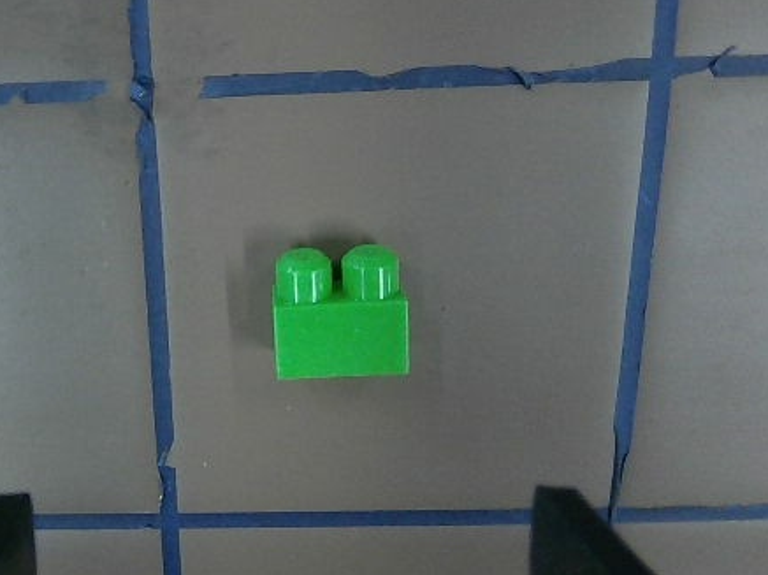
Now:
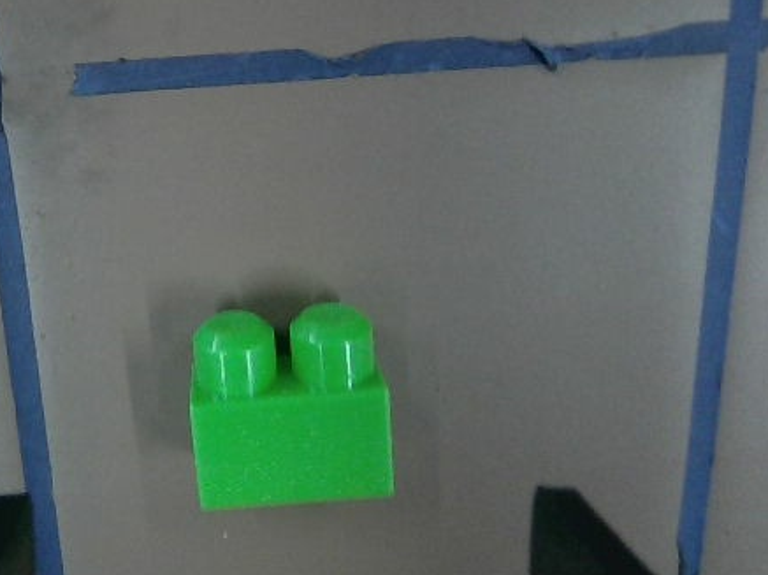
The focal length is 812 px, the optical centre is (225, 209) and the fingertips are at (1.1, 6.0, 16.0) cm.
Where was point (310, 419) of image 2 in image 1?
[354, 318]
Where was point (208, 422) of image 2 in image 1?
[284, 318]
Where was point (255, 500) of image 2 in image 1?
[314, 373]
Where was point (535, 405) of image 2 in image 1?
[512, 321]
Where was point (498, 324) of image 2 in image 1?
[486, 262]
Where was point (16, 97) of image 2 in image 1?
[163, 98]
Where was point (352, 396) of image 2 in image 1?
[382, 304]
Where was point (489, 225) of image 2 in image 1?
[482, 194]
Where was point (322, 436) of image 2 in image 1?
[361, 330]
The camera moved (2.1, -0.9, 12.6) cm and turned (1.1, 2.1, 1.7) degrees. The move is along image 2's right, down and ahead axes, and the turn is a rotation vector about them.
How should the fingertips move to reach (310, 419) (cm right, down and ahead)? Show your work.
Match in image 1: (354, 318)
Lens distortion: small
Corrected for the turn = (354, 318) rotated by (-1.1, -2.1, -1.7) degrees = (327, 330)
Disparity in y = 330 - 419 = -89 px
Pixels from centre = 330 - 209 = 121 px
Depth = (focal length × move down - pixels from centre × move ahead) / disparity = (812 × (-0.9) - 121 × 12.6) / (-89) = (-730.8 - 1524.6) / (-89) = -2255.4 / (-89) = 25.3 cm
Right of the camera = (x - centre x) × depth / focal length = (310 - 225) × 25.3 / 812 = 2.6 cm
Down from the camera = (y - centre y) × depth / focal length = (419 - 209) × 25.3 / 812 = 6.5 cm
From the fingertips = (right, down, depth) - fingertips = (2.6, 6.5, 25.3) - (1.1, 6.0, 16.0) = (1.5, 0.5, 9.3) cm
Between the fingers? no
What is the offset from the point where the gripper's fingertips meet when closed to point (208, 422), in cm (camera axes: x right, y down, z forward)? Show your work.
Match in image 1: (284, 318)
Lens distortion: small
Corrected for the turn = (284, 318) rotated by (-1.1, -2.1, -1.7) degrees = (258, 332)
Disparity in y = 332 - 422 = -90 px
Pixels from centre = 332 - 209 = 123 px
Depth = (focal length × move down - pixels from centre × move ahead) / disparity = (812 × (-0.9) - 123 × 12.6) / (-90) = (-730.8 - 1549.8) / (-90) = -2280.6 / (-90) = 25.3 cm
Right of the camera = (x - centre x) × depth / focal length = (208 - 225) × 25.3 / 812 = -0.5 cm
Down from the camera = (y - centre y) × depth / focal length = (422 - 209) × 25.3 / 812 = 6.6 cm
From the fingertips = (right, down, depth) - fingertips = (-0.5, 6.6, 25.3) - (1.1, 6.0, 16.0) = (-1.6, 0.6, 9.3) cm
Between the fingers? no
